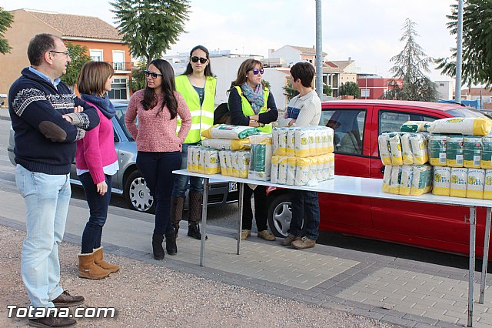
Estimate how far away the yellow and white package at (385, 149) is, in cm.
475.0
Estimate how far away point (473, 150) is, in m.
4.46
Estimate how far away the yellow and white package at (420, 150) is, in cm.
460.5
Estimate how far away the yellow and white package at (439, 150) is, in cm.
460.2
